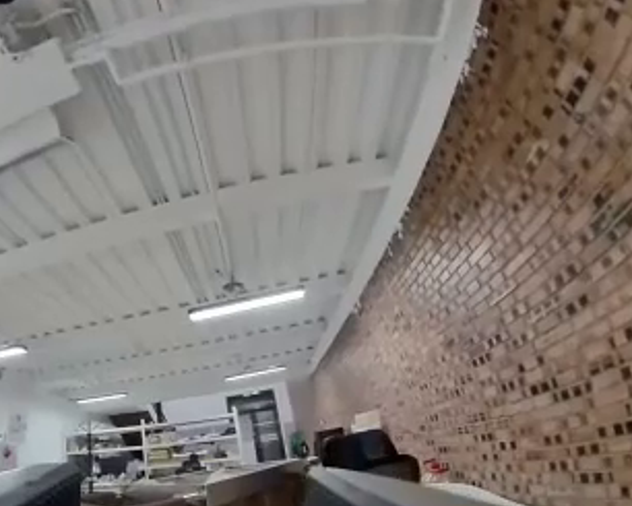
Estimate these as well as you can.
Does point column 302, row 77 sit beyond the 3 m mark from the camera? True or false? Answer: false
